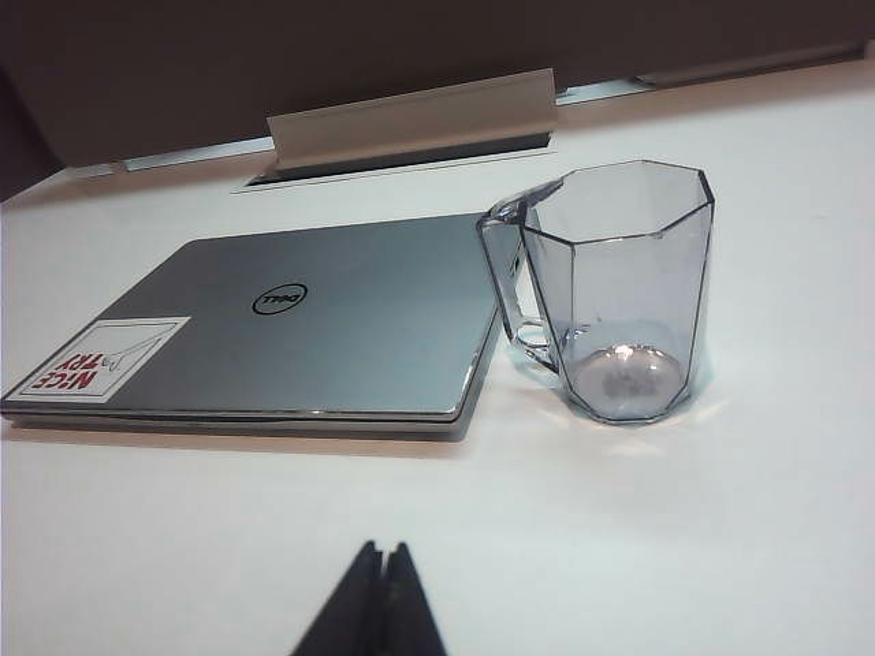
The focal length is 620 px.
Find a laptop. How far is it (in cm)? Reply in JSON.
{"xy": [301, 320], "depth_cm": 40.5}
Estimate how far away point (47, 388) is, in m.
0.41
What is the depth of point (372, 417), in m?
0.31
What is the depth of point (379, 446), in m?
0.32
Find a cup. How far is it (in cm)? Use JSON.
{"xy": [622, 294], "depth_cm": 25.2}
